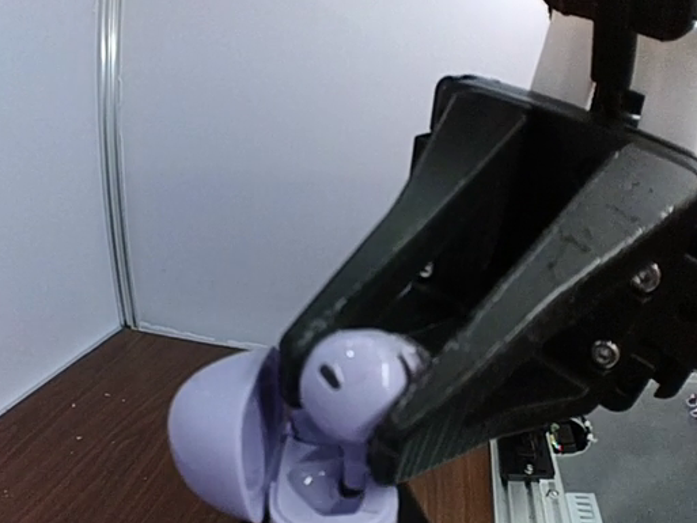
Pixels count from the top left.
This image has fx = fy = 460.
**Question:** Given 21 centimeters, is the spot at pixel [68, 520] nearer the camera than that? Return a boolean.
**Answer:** false

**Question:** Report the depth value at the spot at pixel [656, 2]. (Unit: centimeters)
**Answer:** 6.4 centimeters, roughly.

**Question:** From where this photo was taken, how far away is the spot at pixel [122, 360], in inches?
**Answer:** It's roughly 28.8 inches from the lens.

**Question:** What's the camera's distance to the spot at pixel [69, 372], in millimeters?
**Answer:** Its depth is about 674 millimeters.

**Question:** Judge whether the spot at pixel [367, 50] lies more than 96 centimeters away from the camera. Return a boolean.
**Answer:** false

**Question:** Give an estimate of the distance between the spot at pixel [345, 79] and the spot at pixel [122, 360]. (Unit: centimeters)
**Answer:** Estimated: 61.7 centimeters.

